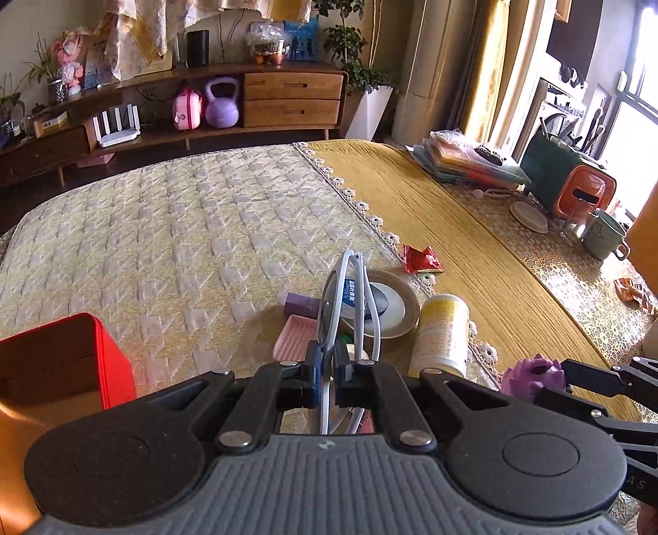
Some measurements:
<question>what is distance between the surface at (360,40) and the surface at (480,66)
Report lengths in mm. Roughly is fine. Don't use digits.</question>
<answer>Six hundred fifty-seven millimetres.</answer>
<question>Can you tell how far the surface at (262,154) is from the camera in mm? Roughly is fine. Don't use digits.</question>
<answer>Four hundred eighty-five millimetres.</answer>
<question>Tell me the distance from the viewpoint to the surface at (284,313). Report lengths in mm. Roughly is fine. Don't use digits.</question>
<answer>Two hundred sixty-one millimetres.</answer>
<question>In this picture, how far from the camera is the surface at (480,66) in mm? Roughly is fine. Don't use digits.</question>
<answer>One thousand one hundred forty-two millimetres.</answer>
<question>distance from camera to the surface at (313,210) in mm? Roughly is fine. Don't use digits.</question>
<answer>Three hundred eighty-six millimetres.</answer>
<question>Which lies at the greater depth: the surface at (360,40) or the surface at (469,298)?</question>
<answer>The surface at (360,40).</answer>
